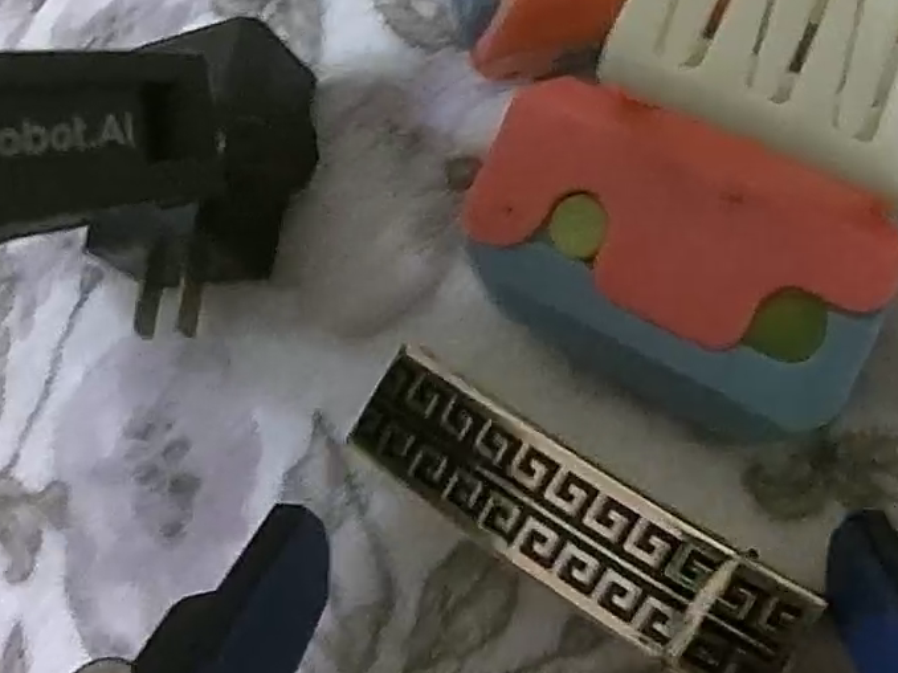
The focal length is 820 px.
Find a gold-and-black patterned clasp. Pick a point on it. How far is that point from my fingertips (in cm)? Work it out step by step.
Where the fingertips would meet: at (576, 521), depth ≈ 12.9 cm
Gold-and-black patterned clasp: at (698, 603), depth ≈ 11.3 cm
Ahead = object depth − fingertip depth = 11.3 − 12.9 = -1.6 cm
Right of the fingertips ≈ 1.8 cm
Down from the fingertips ≈ 0.9 cm
Distance = √(ahead² + right² + down²) = √((-1.6)² + 1.8² + 0.9²) = 2.6 cm
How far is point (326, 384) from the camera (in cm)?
15.5
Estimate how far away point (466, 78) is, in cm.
17.3
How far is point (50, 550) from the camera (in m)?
0.157
